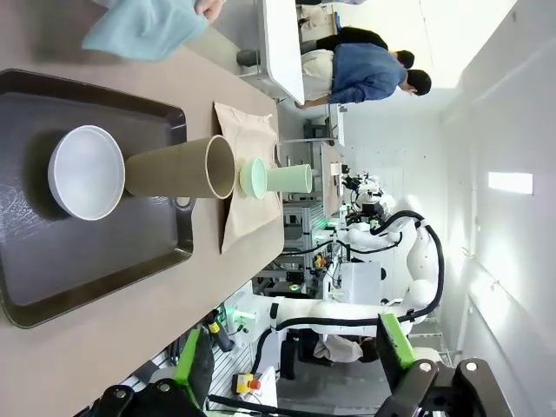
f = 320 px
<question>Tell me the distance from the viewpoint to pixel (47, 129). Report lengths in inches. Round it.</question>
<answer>13 in</answer>
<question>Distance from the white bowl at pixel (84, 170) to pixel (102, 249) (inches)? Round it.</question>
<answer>6 in</answer>
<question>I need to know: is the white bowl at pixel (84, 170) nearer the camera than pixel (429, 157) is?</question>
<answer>Yes</answer>
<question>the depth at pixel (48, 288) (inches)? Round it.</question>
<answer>13 in</answer>
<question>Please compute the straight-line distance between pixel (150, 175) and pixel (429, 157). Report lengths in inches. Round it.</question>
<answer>222 in</answer>
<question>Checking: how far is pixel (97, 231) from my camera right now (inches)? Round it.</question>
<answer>18 in</answer>
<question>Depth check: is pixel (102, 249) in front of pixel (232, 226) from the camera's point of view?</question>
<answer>Yes</answer>
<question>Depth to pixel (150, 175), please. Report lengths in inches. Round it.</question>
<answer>18 in</answer>
